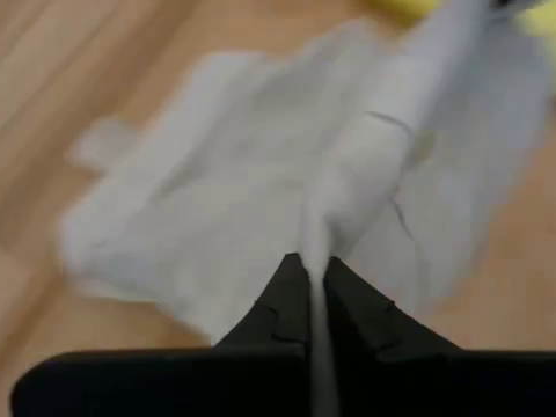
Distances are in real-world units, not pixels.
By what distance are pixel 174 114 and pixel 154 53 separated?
0.198ft

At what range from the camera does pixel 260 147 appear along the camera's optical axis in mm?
276

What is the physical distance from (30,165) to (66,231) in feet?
0.193

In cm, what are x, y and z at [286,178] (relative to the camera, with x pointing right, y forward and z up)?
(0.6, 27.2, 2.1)

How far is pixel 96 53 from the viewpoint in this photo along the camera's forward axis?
285 mm

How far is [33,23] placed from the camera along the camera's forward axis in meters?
0.281

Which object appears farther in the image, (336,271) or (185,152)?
(185,152)

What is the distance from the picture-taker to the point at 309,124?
287 mm

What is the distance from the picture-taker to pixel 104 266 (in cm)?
23.1

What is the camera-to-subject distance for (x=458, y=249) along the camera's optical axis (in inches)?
11.53

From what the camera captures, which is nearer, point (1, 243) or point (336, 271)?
point (336, 271)

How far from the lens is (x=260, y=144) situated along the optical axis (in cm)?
27.7

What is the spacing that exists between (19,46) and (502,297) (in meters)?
0.417

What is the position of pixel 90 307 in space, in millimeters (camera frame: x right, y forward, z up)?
(-119, 239, -63)

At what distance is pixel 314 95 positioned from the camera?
0.294 meters

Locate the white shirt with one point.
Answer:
(315, 236)

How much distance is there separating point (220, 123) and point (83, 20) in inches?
5.38
